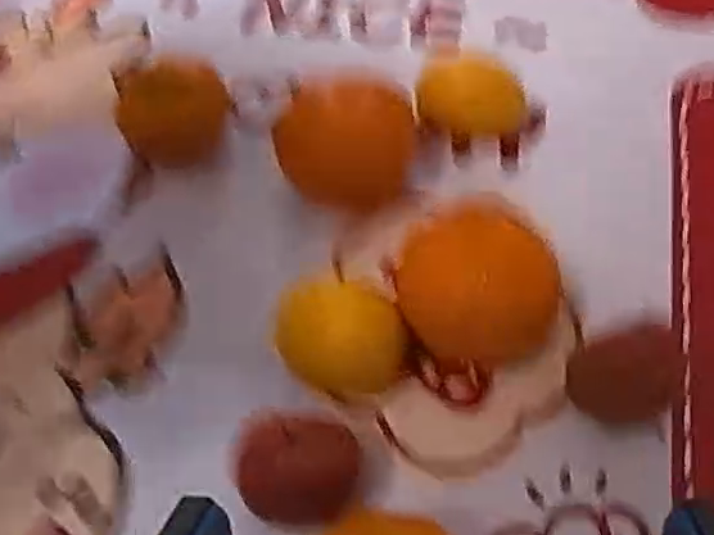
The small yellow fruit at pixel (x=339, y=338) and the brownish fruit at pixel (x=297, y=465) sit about 4 centimeters from each other.
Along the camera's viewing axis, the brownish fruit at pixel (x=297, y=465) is 18 centimeters out.
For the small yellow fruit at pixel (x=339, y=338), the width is 4 centimeters.
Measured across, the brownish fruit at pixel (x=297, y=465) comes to 3 centimeters.
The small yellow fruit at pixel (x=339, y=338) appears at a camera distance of 20 centimeters.
